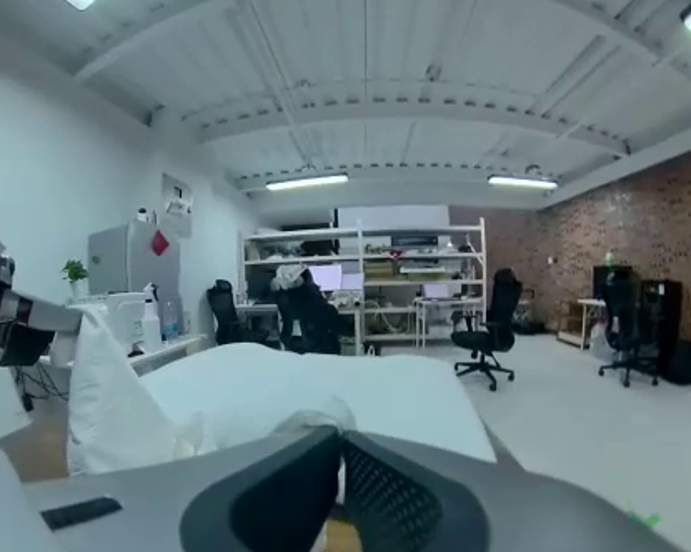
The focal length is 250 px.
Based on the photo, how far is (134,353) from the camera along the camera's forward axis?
0.796 meters

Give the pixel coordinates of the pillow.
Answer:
[303,381]

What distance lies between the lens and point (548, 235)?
3937 mm

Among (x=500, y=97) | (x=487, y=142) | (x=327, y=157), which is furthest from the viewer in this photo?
(x=327, y=157)

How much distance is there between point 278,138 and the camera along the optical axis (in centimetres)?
293.6

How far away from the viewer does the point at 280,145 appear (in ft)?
10.158

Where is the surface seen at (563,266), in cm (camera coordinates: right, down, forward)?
(378.4, -25.8, 355.2)

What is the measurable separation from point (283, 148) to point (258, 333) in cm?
244.9

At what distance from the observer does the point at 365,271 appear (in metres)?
3.730

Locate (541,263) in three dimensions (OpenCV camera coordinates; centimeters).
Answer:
(380.1, -33.1, 413.8)

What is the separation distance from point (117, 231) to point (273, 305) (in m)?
2.219

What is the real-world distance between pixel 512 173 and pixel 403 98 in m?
2.667

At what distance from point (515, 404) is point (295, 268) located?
7.328ft

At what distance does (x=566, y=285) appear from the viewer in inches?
135.65

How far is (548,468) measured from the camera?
90.9cm

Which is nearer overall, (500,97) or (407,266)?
(500,97)

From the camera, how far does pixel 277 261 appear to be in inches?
149.57
